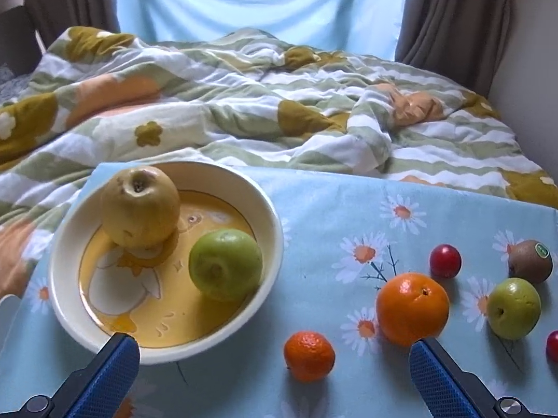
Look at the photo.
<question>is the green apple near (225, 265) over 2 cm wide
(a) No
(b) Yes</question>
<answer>b</answer>
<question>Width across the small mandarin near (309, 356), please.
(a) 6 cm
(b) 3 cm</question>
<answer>b</answer>
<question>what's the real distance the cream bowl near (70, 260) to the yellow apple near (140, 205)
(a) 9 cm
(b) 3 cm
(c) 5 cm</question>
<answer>a</answer>
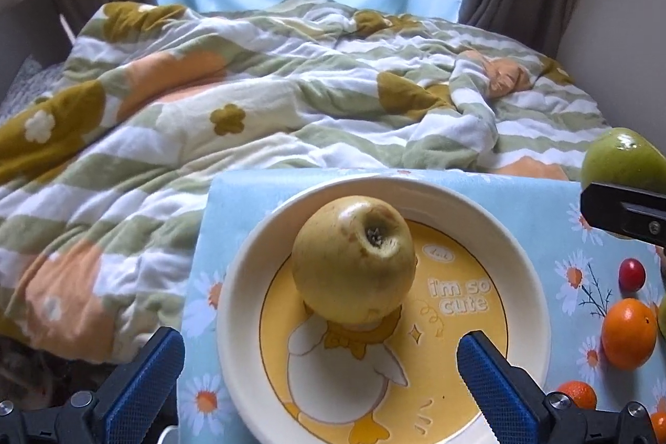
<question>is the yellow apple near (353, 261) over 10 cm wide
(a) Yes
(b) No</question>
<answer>b</answer>
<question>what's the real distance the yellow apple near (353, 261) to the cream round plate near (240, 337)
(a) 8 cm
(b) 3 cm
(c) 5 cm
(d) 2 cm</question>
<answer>a</answer>
